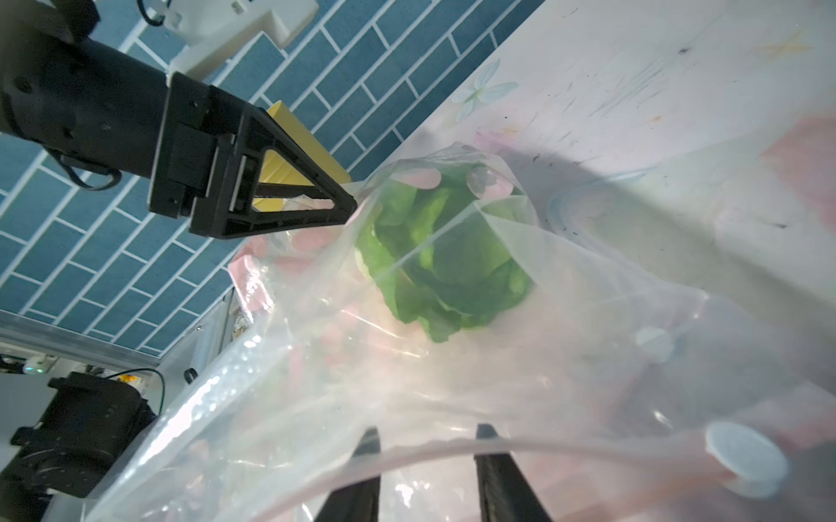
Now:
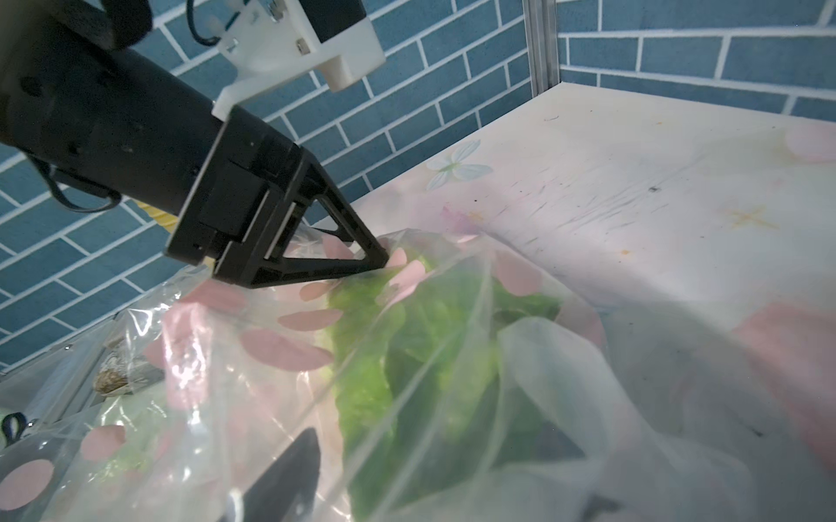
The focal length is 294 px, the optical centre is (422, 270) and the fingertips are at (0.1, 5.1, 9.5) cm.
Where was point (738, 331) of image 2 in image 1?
[767, 153]
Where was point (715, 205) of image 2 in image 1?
[747, 46]
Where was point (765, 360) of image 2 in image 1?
[793, 169]
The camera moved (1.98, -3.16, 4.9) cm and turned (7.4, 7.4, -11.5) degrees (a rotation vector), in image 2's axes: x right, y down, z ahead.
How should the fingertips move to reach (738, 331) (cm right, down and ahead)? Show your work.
Match in image 1: (767, 153)
Lens distortion: small, but non-square pixels can throw off triangulation
Depth by eye ~ 15.7 cm
Right of the camera ~ 16.9 cm
Down from the camera ~ 3.0 cm
Offset = (right, down, depth) - fingertips = (16.9, 3.0, 15.7) - (0.1, 5.1, 9.5) = (16.8, -2.1, 6.2) cm
Would closing now pinch that exact spot? no
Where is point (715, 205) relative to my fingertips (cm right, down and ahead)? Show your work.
Match in image 1: (747, 46)
Lens distortion: small
With the camera's turn undone = (747, 46) rotated by (-7.4, -7.4, 11.5) degrees = (682, 174)
Disparity in x = 682 - 715 = -33 px
Pixels from centre = 682 - 422 = 260 px
Depth = (focal length * move right - pixels from centre * move ahead) / disparity = (294 * 1.98 - 260 * 4.9) / (-33) = (582.12 - 1274) / (-33) = -691.88 / (-33) = 21.0 cm
Right of the camera ~ 21.0 cm
Down from the camera ~ -4.4 cm
Offset = (right, down, depth) - fingertips = (21.0, -4.4, 21.0) - (0.1, 5.1, 9.5) = (20.9, -9.5, 11.5) cm
Would closing now pinch that exact spot? no
